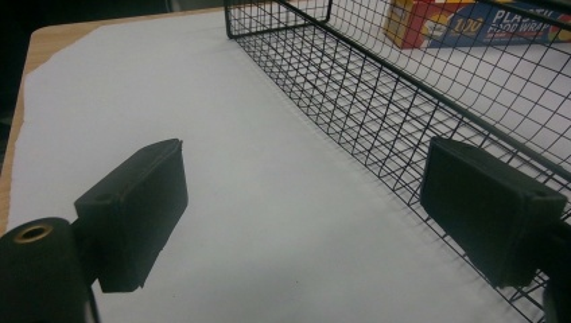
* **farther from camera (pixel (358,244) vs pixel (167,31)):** Pixel (167,31)
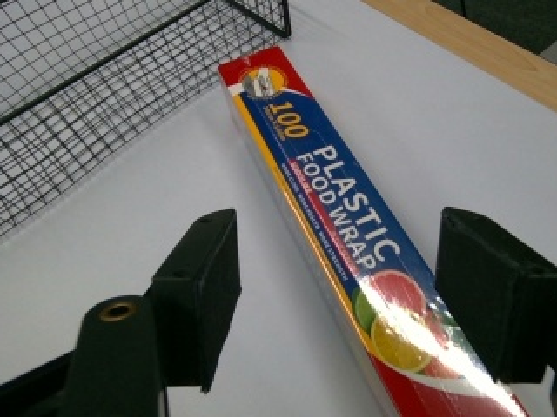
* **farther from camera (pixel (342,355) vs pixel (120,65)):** Pixel (120,65)
